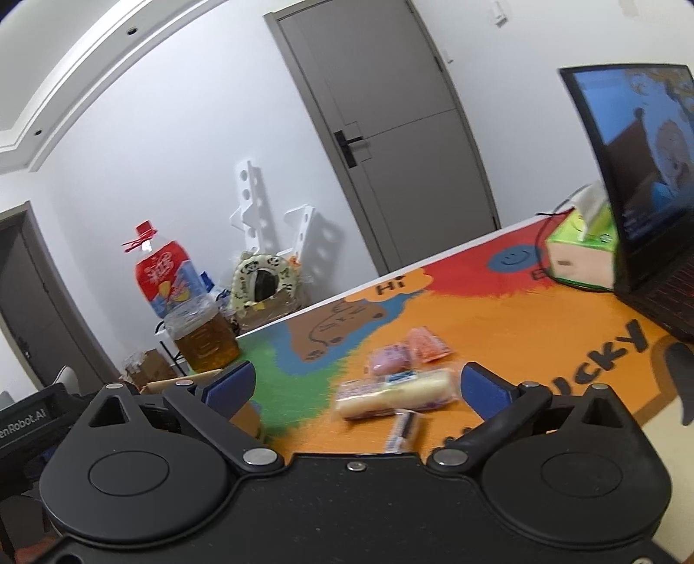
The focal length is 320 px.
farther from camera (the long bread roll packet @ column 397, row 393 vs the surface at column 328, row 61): The surface at column 328, row 61
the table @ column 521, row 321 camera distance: 0.34 m
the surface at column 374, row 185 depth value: 1.88 m
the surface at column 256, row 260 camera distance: 1.67 m
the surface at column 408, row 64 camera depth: 1.59 m
